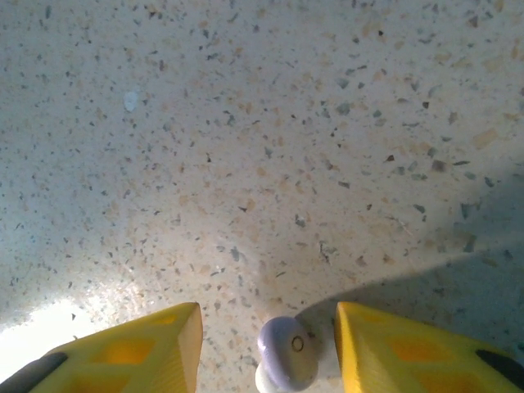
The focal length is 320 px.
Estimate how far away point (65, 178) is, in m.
0.147
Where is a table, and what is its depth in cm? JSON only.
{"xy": [246, 123], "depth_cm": 10.4}
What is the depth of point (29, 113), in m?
0.154
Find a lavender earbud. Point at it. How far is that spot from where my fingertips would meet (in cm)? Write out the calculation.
Where the fingertips would meet: pixel (267, 318), depth ≈ 9.3 cm
Lavender earbud: pixel (286, 354), depth ≈ 9.2 cm
Forward = object depth − fingertip depth = 9.2 − 9.3 = -0.1 cm
Right of the fingertips ≈ 0.5 cm
Down from the fingertips ≈ 1.0 cm
Straight-line distance = √(forward² + right² + down²) = √((-0.1)² + 0.5² + 1.0²) = 1.1 cm
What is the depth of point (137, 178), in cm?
12.7
